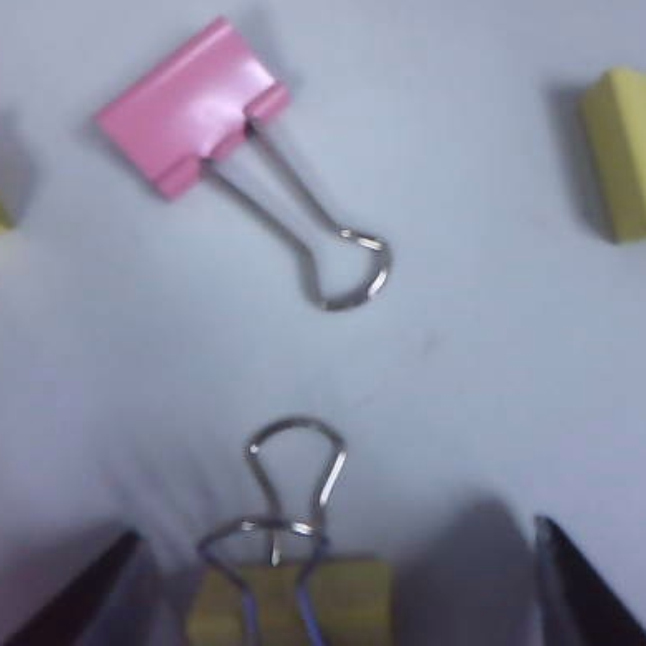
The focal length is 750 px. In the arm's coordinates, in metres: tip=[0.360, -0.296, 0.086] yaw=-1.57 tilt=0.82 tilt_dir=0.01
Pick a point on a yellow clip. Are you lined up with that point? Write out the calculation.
Yellow clip: at (289, 598)
Where the gripper would land if lowered straight down: (345, 547)
Error right in the image: about -0.007 m
Error up in the image: about -0.006 m
Image right, in the arm's axes = (cos(yaw), sin(yaw)) = (cos(-1.57), sin(-1.57)) = (0.001, -1.000)
Image up, in the arm's axes = (-sin(yaw), cos(yaw)) = (1.000, 0.001)
Move = error right * image right + error up * image up = -0.007 * (0.001, -1.000) + (-0.006) * (1.000, 0.001) = (-0.006, 0.007) m
New position = tip + move = (0.360, -0.296) + (-0.006, 0.007) = (0.354, -0.289) m
Distance to move = sqrt((-0.006)^2 + 0.007^2) = 0.009 m
Lined up (within 0.02 m)? 0.009 < 0.02, so yes
